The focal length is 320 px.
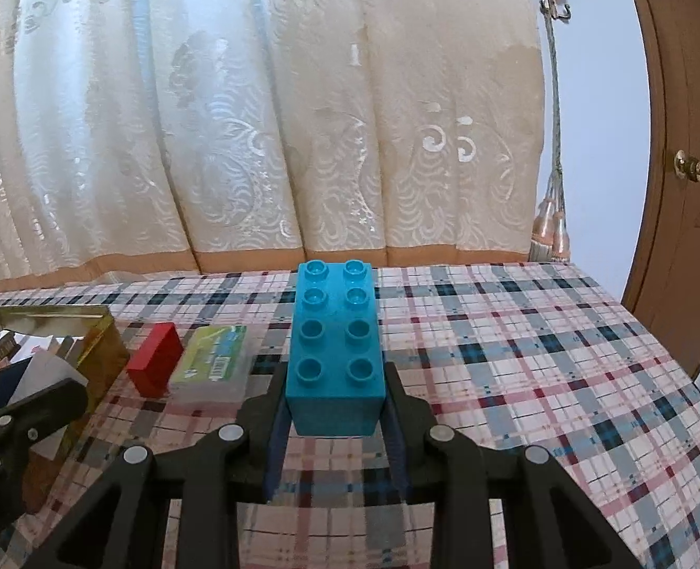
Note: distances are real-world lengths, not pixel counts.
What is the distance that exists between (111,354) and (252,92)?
28.9 cm

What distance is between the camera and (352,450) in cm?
17.6

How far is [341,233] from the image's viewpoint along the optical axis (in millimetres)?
376

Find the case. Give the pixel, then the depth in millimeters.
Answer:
(213, 358), 212 millimeters

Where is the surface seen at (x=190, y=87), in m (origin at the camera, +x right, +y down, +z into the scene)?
(-0.174, -0.220, 0.277)

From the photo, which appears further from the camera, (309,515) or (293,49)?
(293,49)

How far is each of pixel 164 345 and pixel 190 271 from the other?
194 millimetres

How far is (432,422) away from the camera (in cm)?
8.5

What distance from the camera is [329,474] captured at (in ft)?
0.528

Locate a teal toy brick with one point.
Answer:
(335,347)

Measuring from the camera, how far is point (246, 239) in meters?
0.376

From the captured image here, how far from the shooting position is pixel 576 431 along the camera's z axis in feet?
0.541

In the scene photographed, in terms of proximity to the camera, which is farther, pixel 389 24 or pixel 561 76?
pixel 561 76

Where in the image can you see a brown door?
(686, 137)

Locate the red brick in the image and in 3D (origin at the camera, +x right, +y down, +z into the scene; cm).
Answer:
(155, 358), at (-14.8, 5.7, 21.1)

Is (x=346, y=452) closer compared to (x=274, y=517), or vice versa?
(x=274, y=517)

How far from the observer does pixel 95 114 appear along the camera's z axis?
0.279 meters

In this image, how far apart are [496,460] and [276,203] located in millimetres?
338

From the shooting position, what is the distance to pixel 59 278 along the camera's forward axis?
38.2 cm

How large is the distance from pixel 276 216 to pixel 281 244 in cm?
3.5

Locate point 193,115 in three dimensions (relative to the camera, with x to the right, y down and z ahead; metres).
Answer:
(-0.172, -0.190, 0.293)
